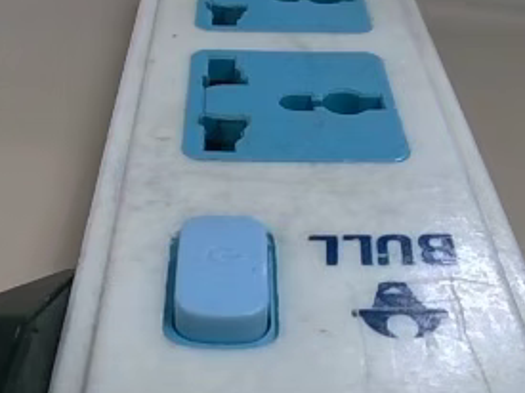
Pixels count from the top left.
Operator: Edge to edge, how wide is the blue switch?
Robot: ~12 mm
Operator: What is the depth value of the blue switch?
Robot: ~84 mm
